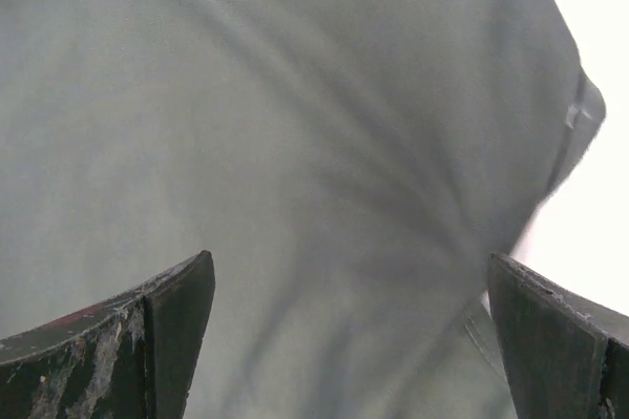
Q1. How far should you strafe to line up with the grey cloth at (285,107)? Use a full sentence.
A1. The left/right displacement of the grey cloth at (285,107) relative to the tool tip is 0.029 m to the left.

